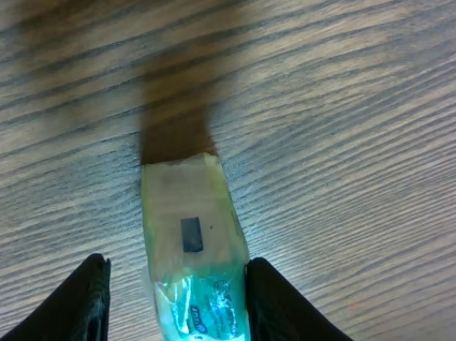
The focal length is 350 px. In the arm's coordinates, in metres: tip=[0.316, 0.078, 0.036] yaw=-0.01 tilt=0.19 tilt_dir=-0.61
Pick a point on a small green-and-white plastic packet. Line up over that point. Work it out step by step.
Small green-and-white plastic packet: pixel (196, 250)
Spot straight below the gripper: (187, 274)
Offset right in the image ≈ 0.003 m
Offset up in the image ≈ 0.007 m
Image right, in the arm's axes = (cos(yaw), sin(yaw)) = (cos(-0.01), sin(-0.01)) = (1.000, -0.010)
Image up, in the arm's axes = (-sin(yaw), cos(yaw)) = (0.010, 1.000)
Move = offset right × image right + offset up × image up = 0.003 × (1.000, -0.010) + 0.007 × (0.010, 1.000) = (0.003, 0.007) m
Goal = tip + move = (0.316, 0.078) + (0.003, 0.007) = (0.319, 0.085) m
Distance to move = √(0.003² + 0.007²) = 0.008 m
Lined up before moving (within 0.02 m)? 0.008 < 0.02, so yes
